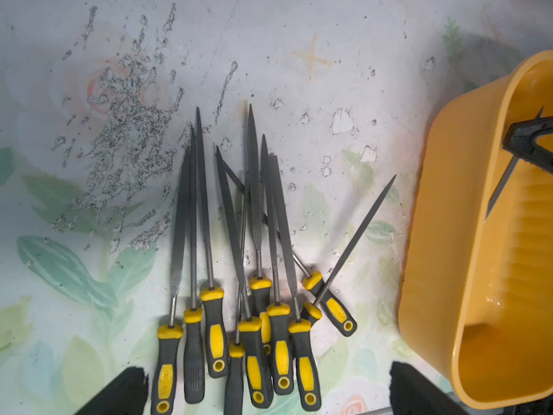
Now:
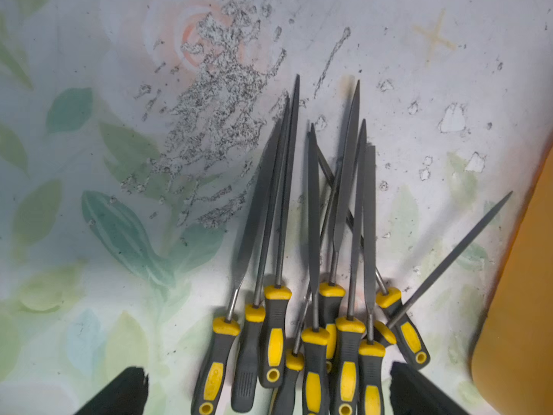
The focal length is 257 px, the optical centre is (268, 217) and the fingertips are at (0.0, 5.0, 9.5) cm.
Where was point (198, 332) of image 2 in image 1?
[148, 342]
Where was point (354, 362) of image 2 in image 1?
[285, 340]
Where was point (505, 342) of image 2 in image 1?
[413, 297]
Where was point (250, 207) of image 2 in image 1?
[174, 226]
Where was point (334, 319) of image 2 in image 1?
[266, 307]
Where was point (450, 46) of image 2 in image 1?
[327, 63]
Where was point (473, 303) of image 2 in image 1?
[391, 271]
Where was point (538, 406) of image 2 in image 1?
[438, 343]
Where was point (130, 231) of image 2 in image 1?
[68, 264]
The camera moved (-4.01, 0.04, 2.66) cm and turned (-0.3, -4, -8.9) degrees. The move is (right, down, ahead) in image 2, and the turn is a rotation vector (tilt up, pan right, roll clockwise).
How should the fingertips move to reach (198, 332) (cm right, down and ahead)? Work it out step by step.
Match in image 1: (148, 342)
Lens distortion: small
Without the rotation = (148, 342) rotated by (0.3, 4, 8.9) degrees = (152, 318)
Shift in x = 152 - 198 = -46 px
Pixels from centre = 152 - 268 = -116 px
Depth = (focal length · move right - pixels from centre · move ahead) / shift = (257 · (-4.01) - (-116) · 2.66) / (-46) = (-1030.57 - (-308.56)) / (-46) = -722.01 / (-46) = 15.7 cm
Right of the camera ≈ -4.3 cm
Down from the camera ≈ 6.6 cm
From the fingertips = (right, down, depth) - fingertips = (-4.3, 6.6, 15.7) - (0.0, 5.0, 9.5) = (-4.3, 1.6, 6.2) cm
Between the fingers? no
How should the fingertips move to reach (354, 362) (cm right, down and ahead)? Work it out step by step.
Match in image 1: (285, 340)
Lens distortion: small
Without the rotation = (285, 340) rotated by (0.3, 4, 8.9) degrees = (284, 341)
Shift in x = 284 - 354 = -70 px
Pixels from centre = 284 - 268 = 16 px
Depth = (focal length · move right - pixels from centre · move ahead) / shift = (257 · (-4.01) - 16 · 2.66) / (-70) = (-1030.57 - 42.56) / (-70) = -1073.13 / (-70) = 15.3 cm
Right of the camera ≈ 5.1 cm
Down from the camera ≈ 8.1 cm
From the fingertips = (right, down, depth) - fingertips = (5.1, 8.1, 15.3) - (0.0, 5.0, 9.5) = (5.1, 3.1, 5.8) cm
Between the fingers? no
